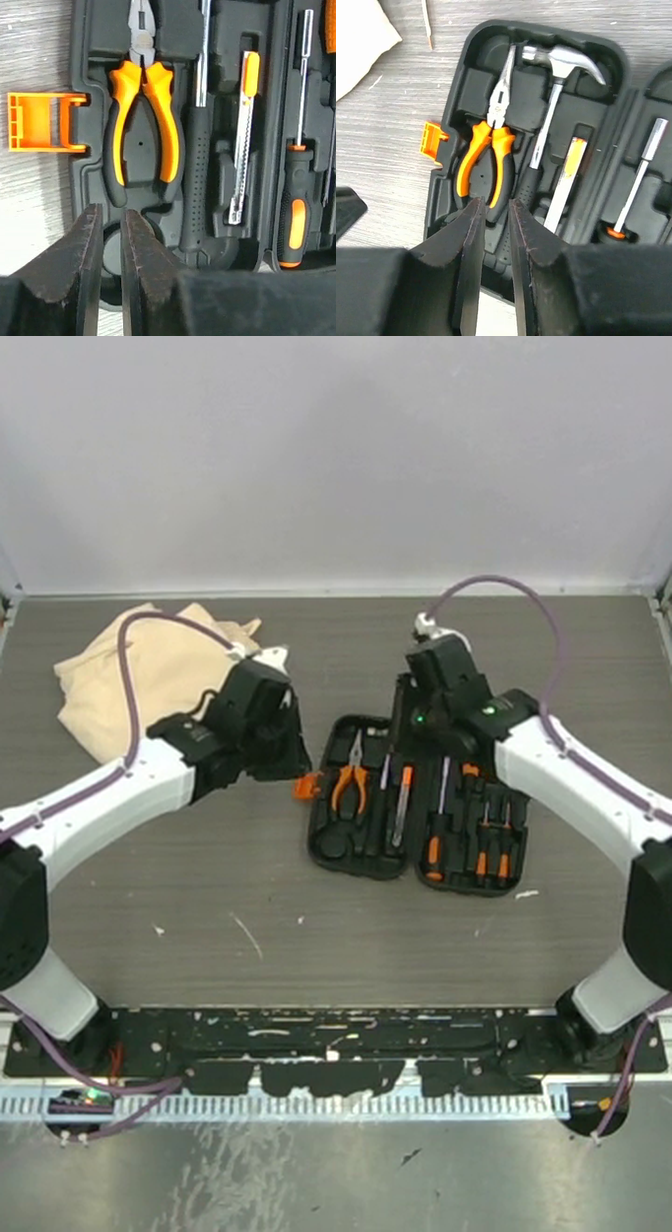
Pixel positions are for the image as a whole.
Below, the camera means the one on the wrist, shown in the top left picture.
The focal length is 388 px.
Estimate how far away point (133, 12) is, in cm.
23.7
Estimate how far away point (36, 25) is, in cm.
23.9
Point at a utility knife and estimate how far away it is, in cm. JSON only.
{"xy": [245, 128], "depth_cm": 27.5}
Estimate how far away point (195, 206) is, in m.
0.276
